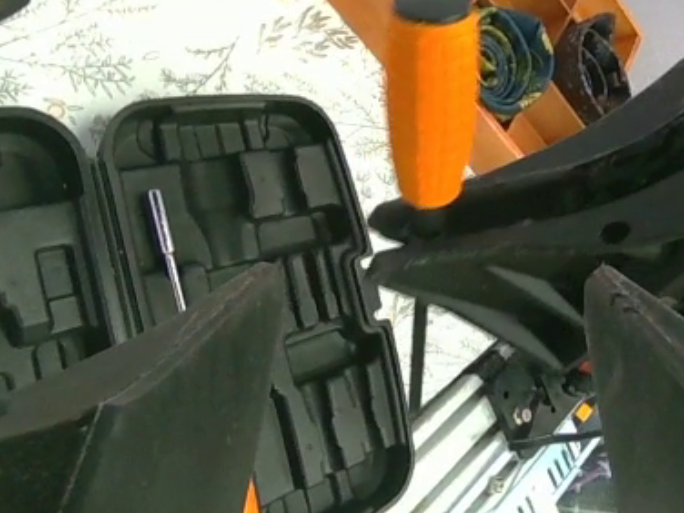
How much do the fingers need to go left or right to get in line with the case at [13, 262]? Measure in mm. Answer in a sentence. I'd say 189 mm left.
Please find the distance between the orange handle at [433, 44] and the gripper's fingertips. Measure in mm. Tell me briefly. Around 64 mm, I'd say.
How far forward of the tool tip is the case at [13, 262], along the tool axis? Measure in mm. Tell me briefly. Around 93 mm forward.
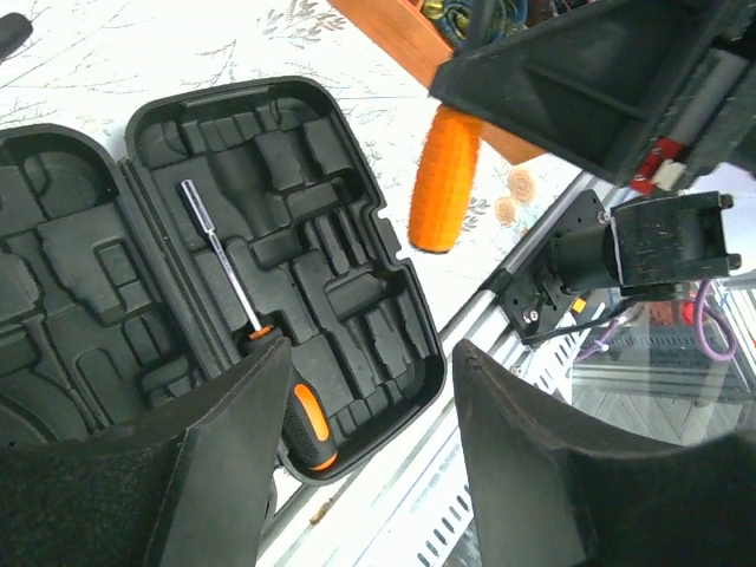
How much do the fingers need to go left or right to get in line with the case at [122, 315]? Measure in mm. Answer in a sentence. I'd say 139 mm left.
Please find the distance between the screwdriver at [308, 436] and the gripper's fingertips. Measure in mm. Tell me briefly. Around 160 mm, I'd say.
How far forward of the tool tip is the case at [122, 315], along the tool axis? Measure in mm. Tell me briefly. Around 69 mm forward.
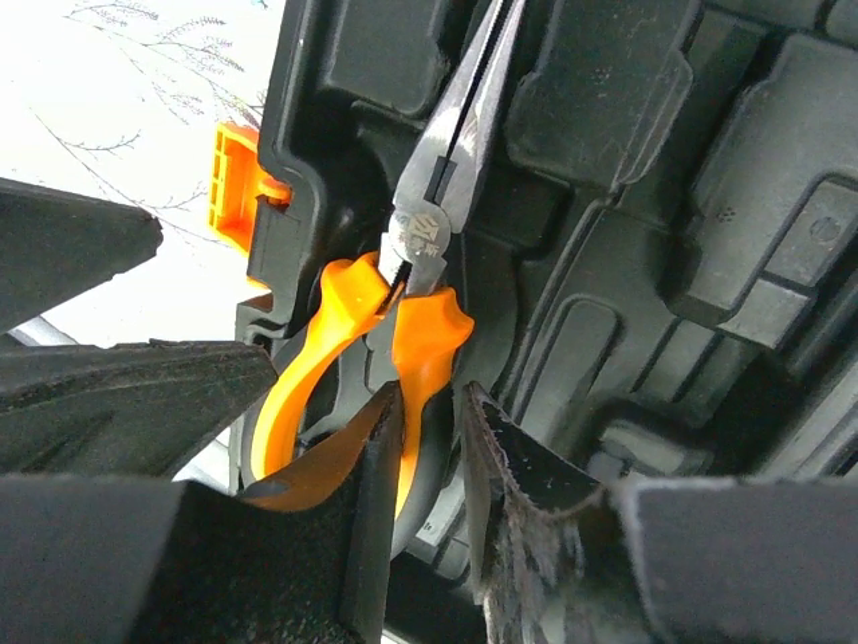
How much do the fingers need to go left or right to get in line with the orange latch at [239, 180]? Measure in mm. Answer in a sentence. I'd say 64 mm left.
Please find the distance between the slotted pliers at [439, 184] and the gripper's fingertips. Measure in mm. Tell me briefly. Around 58 mm, I'd say.
How far forward of the tool tip is the orange latch at [239, 180], along the tool axis? Measure in mm. Tell me briefly. Around 66 mm forward.
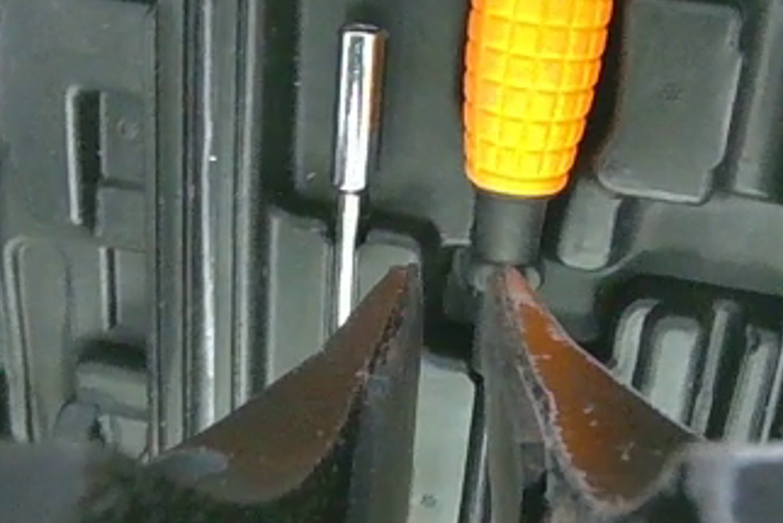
How much do the fingers need to go left or right to get in line with the fat orange-handled screwdriver at [541, 3]? Measure in mm. Answer in a sentence. I'd say 16 mm right.
Please find the distance between the case at [1, 113] and the gripper's fingertips. Measure in mm. Tell me briefly. Around 122 mm, I'd say.
How far forward of the tool tip is the fat orange-handled screwdriver at [541, 3], along the tool axis? Measure in mm. Tell me briefly. Around 53 mm forward.
